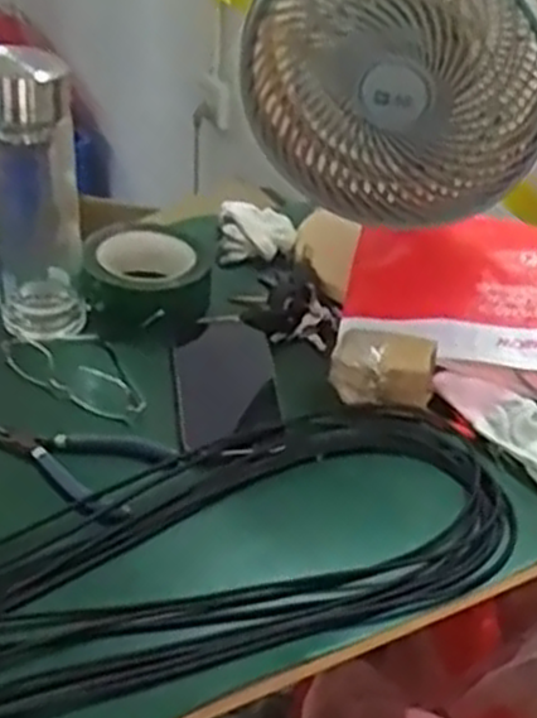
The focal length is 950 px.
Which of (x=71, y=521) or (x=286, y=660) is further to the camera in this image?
(x=71, y=521)

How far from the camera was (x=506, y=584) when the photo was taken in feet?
1.968

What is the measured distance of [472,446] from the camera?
2.235 feet

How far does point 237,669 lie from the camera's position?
52.6 centimetres

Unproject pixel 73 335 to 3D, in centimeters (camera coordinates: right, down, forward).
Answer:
(-15.7, -1.7, 79.2)

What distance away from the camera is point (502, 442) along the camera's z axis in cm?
69.3

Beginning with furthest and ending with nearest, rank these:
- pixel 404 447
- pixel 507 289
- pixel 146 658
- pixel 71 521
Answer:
pixel 507 289 → pixel 404 447 → pixel 71 521 → pixel 146 658

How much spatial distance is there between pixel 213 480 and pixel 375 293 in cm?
24.1

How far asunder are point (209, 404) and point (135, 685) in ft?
1.304

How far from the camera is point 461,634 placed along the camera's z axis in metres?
0.736

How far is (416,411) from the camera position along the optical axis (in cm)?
70.5

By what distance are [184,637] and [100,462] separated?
16.1cm

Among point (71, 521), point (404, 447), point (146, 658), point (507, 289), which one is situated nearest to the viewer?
point (146, 658)

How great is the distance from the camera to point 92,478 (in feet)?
2.101

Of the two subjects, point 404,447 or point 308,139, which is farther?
point 308,139

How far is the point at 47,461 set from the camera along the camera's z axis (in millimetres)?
655

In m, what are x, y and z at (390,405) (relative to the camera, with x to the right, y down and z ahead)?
(0.092, 0.036, 0.710)

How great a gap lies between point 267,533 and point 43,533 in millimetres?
142

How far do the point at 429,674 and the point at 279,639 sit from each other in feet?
0.880

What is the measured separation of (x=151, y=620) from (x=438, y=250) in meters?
0.448

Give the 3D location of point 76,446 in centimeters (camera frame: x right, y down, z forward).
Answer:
(-13.4, 6.2, 66.9)

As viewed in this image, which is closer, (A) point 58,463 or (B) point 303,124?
(A) point 58,463

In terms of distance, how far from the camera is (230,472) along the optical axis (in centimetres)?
64.7
